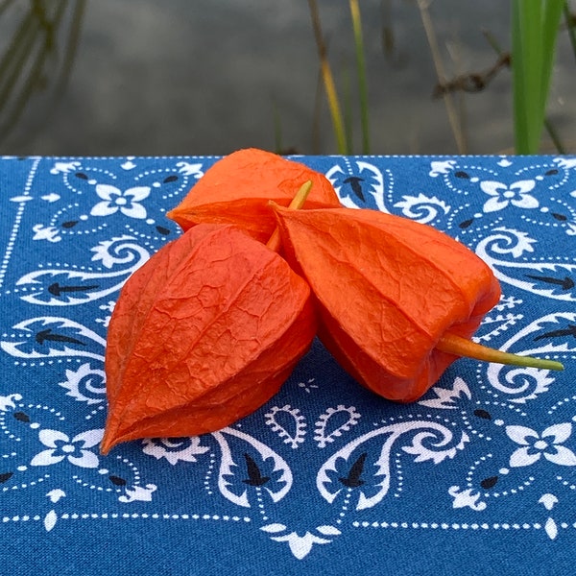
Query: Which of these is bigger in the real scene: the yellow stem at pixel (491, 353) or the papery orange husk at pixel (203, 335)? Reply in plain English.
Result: The bigger of the two, the yellow stem at pixel (491, 353) or the papery orange husk at pixel (203, 335), is the papery orange husk.
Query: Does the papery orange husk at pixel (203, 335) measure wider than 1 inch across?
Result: yep
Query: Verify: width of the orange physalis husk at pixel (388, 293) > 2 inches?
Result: nope
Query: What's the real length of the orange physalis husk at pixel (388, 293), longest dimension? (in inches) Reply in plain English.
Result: From one end to the other, the orange physalis husk at pixel (388, 293) is roughly 1.9 inches.
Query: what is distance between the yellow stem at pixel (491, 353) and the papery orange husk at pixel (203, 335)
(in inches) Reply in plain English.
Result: Between the yellow stem at pixel (491, 353) and the papery orange husk at pixel (203, 335), the distance is 2.4 inches.
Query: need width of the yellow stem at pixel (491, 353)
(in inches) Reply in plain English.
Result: The width of the yellow stem at pixel (491, 353) is 0.1 inches.
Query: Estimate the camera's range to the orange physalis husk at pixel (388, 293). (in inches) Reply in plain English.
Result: Seen from the camera, the orange physalis husk at pixel (388, 293) lies at a depth of 10.6 inches.
